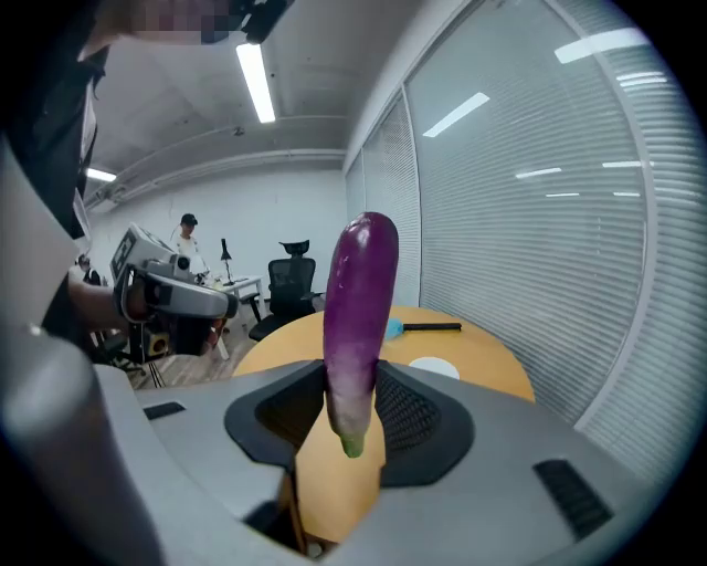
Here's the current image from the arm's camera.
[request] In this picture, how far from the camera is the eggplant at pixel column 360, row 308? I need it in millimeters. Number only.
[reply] 103
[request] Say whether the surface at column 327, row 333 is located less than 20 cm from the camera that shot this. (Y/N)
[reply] Y
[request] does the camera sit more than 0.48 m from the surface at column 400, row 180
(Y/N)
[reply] Y
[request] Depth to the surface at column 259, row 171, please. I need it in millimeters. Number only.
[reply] 2663
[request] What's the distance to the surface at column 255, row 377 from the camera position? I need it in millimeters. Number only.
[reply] 72
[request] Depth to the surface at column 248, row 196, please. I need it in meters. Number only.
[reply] 2.703
